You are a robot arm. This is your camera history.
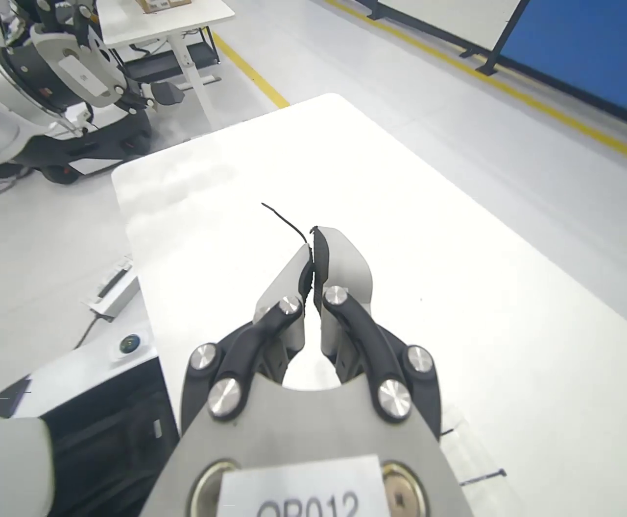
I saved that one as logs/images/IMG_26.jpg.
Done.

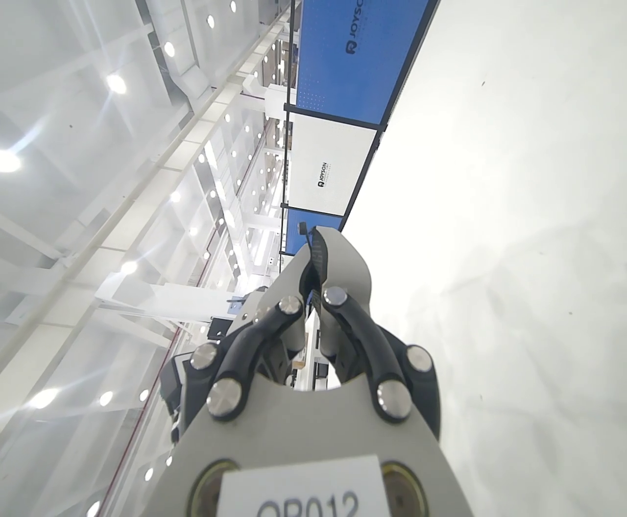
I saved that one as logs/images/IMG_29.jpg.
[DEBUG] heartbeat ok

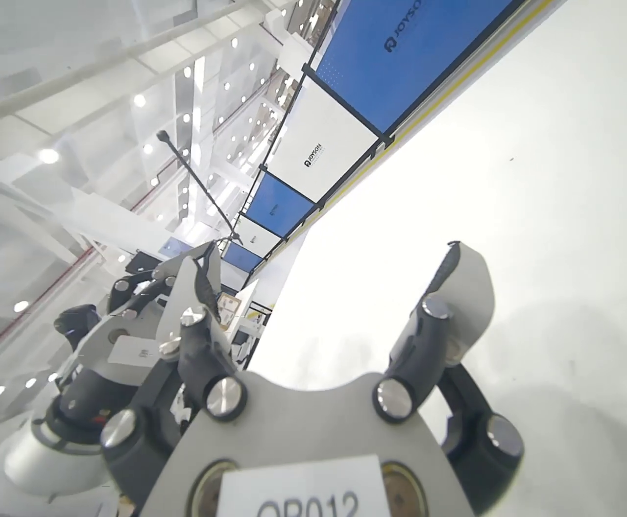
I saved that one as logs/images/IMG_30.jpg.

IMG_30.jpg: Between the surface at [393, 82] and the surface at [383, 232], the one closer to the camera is the surface at [383, 232].
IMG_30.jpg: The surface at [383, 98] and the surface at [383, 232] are 217.9 cm apart.
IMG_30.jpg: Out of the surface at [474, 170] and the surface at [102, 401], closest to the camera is the surface at [102, 401].
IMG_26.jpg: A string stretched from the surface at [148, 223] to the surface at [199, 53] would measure 220.4 cm.
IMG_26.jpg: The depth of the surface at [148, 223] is 40.1 cm.
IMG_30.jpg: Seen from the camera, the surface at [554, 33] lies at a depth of 24.1 cm.
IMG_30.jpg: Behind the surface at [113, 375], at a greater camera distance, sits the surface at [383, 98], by 183.1 cm.
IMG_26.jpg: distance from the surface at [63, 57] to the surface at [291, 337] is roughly 39.2 cm
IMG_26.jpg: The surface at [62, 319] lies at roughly 99.9 cm from the camera.
